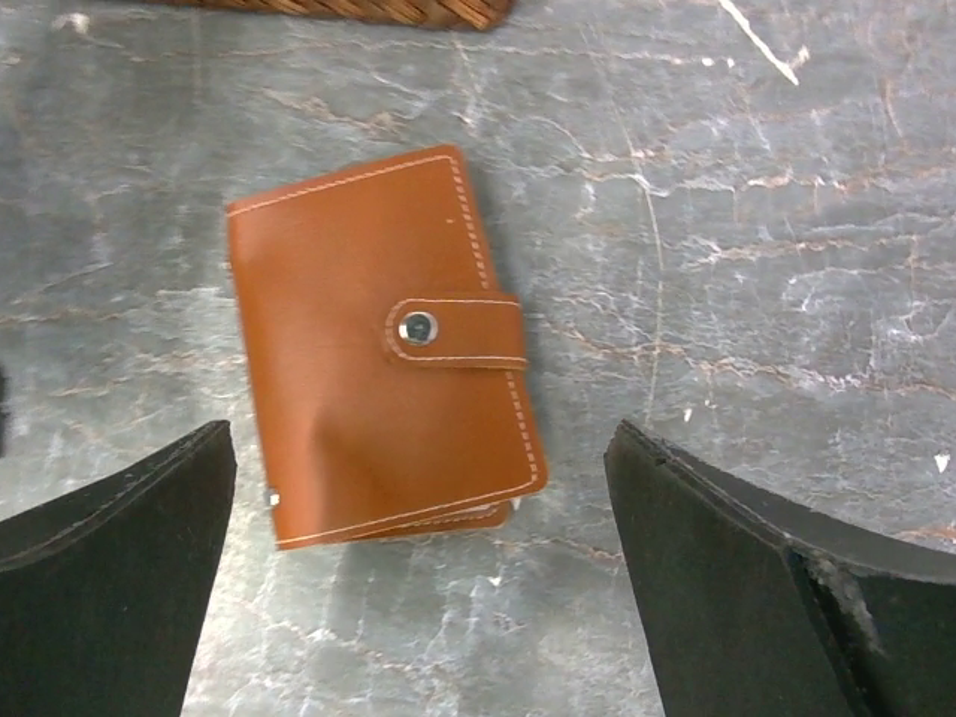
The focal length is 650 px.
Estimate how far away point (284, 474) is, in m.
0.18
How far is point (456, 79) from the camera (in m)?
0.21
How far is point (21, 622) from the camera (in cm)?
7.1
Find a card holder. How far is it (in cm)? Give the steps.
Location: (380, 314)
Opposite edges: (249, 371), (522, 327)
Apparent size = √((522 − 249)² + (371 − 327)²) = 277 px
Real size ≈ 8.0 cm
Distance = focal length × real size ÷ apparent size = 650 × 8.0 ÷ 277 = 18.8 cm
